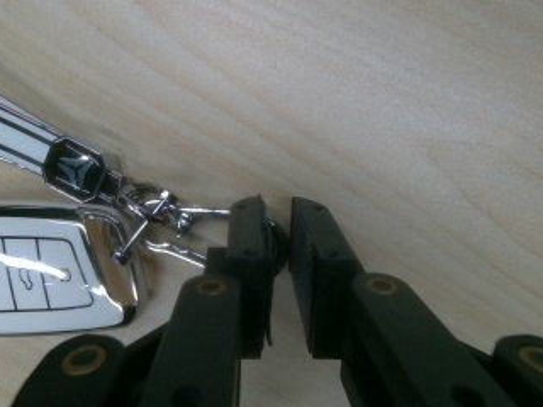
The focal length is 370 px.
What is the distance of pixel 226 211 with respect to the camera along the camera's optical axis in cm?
11.4

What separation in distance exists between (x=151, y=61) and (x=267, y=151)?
0.146 ft

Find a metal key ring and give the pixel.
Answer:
(172, 223)

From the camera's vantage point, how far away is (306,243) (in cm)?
8.1

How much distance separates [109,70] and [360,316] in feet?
0.326

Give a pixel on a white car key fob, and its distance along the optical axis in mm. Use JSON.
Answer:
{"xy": [22, 270], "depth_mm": 97}

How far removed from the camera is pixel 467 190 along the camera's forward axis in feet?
0.374

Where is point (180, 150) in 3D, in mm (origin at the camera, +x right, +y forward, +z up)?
(-28, 112, 17)

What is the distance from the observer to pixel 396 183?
11.4 centimetres

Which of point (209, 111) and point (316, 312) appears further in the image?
point (209, 111)

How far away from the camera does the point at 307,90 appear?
0.363 ft

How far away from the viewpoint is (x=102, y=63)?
0.110m

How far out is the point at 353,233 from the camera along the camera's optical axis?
0.115 m

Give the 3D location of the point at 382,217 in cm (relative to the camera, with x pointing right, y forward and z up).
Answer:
(3.3, 11.5, -0.4)

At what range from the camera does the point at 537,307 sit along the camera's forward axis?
0.118 meters

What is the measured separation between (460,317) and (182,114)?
106mm

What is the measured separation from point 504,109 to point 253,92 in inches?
2.86

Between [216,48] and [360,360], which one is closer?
[360,360]
